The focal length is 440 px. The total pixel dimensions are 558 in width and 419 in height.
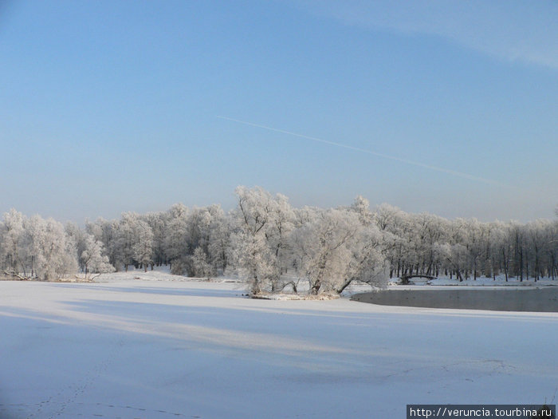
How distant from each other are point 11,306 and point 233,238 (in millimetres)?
16692

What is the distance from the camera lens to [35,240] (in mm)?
57594

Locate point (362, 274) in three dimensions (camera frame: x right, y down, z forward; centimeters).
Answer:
(779, 604, 4103)

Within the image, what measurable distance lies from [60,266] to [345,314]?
5011 centimetres

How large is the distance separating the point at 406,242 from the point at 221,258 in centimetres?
3095

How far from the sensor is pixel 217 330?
51.5 feet

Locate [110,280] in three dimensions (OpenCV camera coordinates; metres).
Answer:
(-24.20, 10.18, 63.00)

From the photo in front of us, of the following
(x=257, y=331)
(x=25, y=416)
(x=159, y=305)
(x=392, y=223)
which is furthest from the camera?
(x=392, y=223)

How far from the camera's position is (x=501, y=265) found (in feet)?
259

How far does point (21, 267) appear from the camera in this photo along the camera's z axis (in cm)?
7225

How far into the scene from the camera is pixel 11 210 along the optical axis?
72062mm

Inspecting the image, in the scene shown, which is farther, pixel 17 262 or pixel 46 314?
pixel 17 262

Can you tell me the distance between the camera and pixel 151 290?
40.3 metres

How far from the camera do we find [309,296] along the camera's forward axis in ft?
116

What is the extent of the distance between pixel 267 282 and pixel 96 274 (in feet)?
154

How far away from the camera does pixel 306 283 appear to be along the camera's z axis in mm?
42875

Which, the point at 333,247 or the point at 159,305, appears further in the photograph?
the point at 333,247

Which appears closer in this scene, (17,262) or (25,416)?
(25,416)

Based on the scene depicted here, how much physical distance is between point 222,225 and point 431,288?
33718mm

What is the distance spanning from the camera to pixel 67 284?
162ft

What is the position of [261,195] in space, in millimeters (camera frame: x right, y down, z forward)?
(-1546, -1168, 37844)

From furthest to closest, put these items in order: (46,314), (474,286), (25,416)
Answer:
(474,286) > (46,314) > (25,416)

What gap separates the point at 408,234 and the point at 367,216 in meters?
19.9
